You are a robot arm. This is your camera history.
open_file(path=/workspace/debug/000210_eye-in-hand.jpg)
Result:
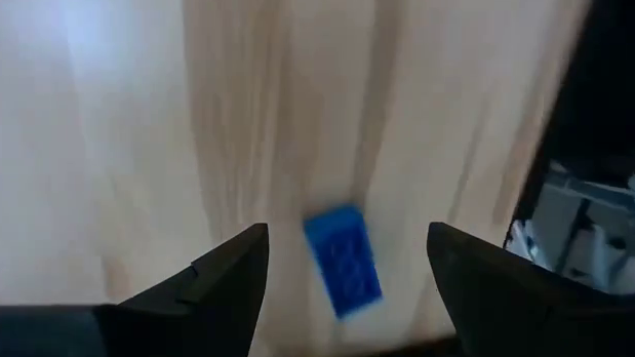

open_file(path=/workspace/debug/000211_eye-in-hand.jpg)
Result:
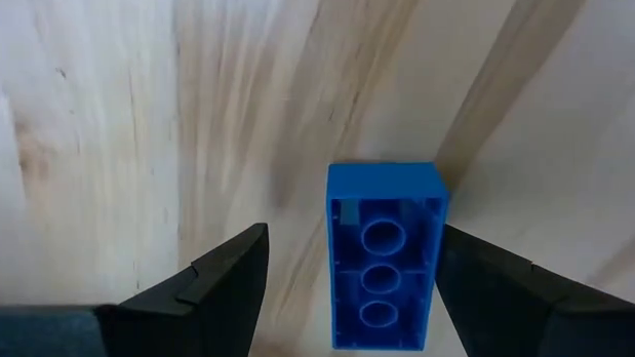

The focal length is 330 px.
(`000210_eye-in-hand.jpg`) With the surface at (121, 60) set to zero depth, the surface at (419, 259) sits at 11.1 cm.
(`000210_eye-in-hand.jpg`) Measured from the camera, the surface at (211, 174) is 17.8 cm away.
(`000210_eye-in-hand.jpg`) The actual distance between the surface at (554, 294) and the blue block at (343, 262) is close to 14.6 cm.
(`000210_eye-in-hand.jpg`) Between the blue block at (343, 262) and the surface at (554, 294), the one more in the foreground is the surface at (554, 294).
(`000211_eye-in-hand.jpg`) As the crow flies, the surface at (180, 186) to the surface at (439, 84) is 10.1 cm.
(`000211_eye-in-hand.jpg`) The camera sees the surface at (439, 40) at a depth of 9.8 cm.
